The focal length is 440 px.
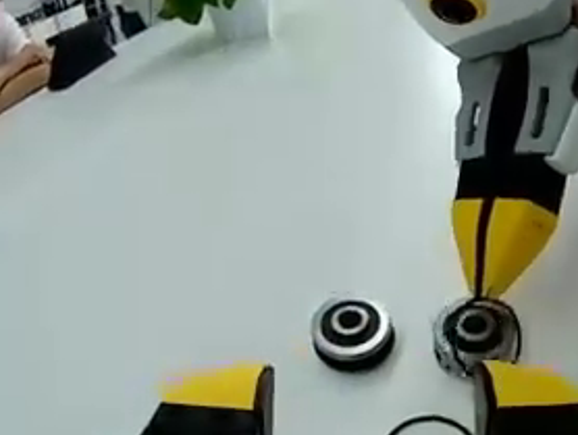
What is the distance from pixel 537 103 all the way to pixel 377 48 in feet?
1.694

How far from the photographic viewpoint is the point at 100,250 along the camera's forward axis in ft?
1.180

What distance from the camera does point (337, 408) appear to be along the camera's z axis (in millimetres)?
207

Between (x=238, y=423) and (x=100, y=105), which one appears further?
(x=100, y=105)

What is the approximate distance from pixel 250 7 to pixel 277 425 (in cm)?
79.6

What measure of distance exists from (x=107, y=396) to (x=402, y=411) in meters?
0.172

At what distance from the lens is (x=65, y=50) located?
88.1 cm

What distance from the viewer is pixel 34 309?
12.39 inches

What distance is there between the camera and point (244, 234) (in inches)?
13.26

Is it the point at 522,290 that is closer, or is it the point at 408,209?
the point at 522,290

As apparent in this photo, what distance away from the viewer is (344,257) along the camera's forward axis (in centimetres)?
29.4

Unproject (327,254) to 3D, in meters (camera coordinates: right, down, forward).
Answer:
(0.026, 0.025, 0.299)

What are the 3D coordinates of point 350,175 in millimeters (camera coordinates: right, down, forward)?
(52, -35, 370)

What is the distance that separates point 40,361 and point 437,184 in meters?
0.335

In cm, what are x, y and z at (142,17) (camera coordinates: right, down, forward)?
(-56.0, -68.3, 140.9)

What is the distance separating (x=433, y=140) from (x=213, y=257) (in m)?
0.225

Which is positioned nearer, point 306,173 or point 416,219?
point 416,219

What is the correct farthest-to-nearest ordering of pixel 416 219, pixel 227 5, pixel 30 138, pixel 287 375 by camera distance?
pixel 227 5 > pixel 30 138 > pixel 416 219 > pixel 287 375

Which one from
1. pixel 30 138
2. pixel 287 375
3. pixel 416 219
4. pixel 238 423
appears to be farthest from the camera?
pixel 30 138

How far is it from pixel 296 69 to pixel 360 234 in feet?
1.297

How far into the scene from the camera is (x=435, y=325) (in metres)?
0.226

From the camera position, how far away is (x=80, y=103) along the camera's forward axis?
0.764 metres

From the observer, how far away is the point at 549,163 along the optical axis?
0.544 feet
